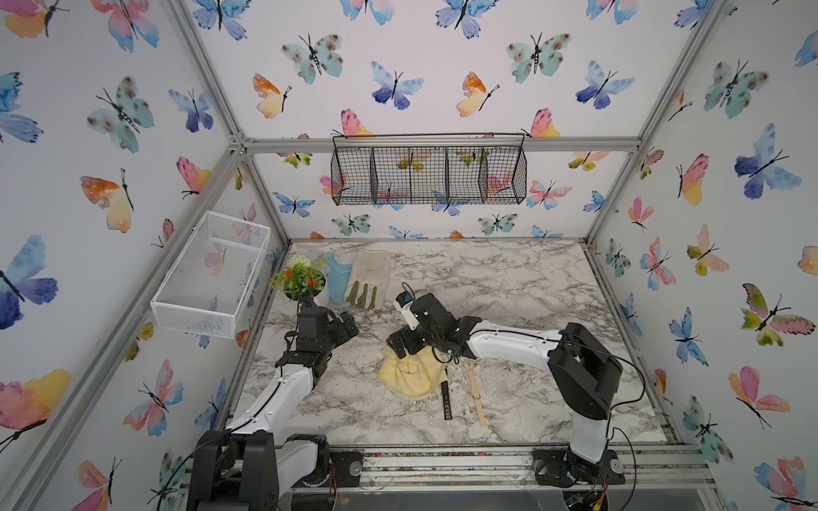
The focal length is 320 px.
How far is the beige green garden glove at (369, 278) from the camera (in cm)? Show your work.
Real size ≈ 12.4 cm
Edge pixels: (351, 276), (387, 281)
Apparent size = √((387 − 351)² + (281 − 276)²) = 36 px
Depth = focal length × real size / apparent size = 320 × 12.4 / 36 = 110.2 cm
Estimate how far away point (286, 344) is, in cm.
67.7
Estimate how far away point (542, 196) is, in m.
1.13
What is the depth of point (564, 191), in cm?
111.2
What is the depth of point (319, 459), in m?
0.66
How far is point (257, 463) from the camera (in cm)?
44.6
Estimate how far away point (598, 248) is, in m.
1.24
